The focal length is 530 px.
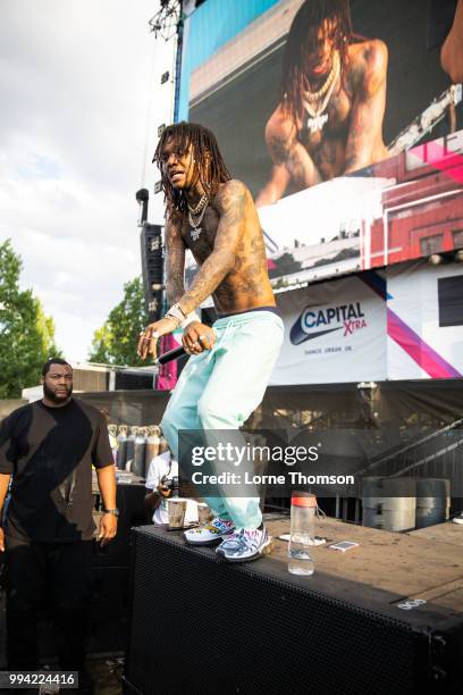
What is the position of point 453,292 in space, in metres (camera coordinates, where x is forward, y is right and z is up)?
(9.70, 4.04, 1.00)

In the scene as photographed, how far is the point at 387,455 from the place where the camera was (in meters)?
7.75

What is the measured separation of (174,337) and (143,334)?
14351mm

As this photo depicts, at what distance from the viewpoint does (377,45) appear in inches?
445

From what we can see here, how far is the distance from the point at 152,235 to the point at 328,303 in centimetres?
939

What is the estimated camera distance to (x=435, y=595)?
2.20 m

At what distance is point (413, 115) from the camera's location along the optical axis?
1020 cm

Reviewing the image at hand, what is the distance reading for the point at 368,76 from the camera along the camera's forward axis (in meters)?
11.4

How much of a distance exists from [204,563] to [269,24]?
15.5 m

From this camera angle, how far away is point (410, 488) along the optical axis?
20.3ft

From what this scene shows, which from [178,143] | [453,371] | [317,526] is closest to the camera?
[178,143]

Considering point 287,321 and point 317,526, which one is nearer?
point 317,526

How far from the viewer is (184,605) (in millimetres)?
2789

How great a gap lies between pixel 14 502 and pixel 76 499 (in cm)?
44

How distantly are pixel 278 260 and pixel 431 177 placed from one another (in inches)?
163

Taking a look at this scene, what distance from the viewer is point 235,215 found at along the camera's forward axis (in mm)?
2811

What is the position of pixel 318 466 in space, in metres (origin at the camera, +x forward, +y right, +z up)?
(8.36, 1.36, -1.86)

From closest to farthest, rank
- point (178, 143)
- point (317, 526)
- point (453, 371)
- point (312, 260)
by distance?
point (178, 143)
point (317, 526)
point (453, 371)
point (312, 260)

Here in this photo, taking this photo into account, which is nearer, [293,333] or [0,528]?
[0,528]

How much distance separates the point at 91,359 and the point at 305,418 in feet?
91.8

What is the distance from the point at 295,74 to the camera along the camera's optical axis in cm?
1332

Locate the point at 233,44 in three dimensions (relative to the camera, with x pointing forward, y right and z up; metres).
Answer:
(15.98, 0.05, 9.07)

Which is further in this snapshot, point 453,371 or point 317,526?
point 453,371
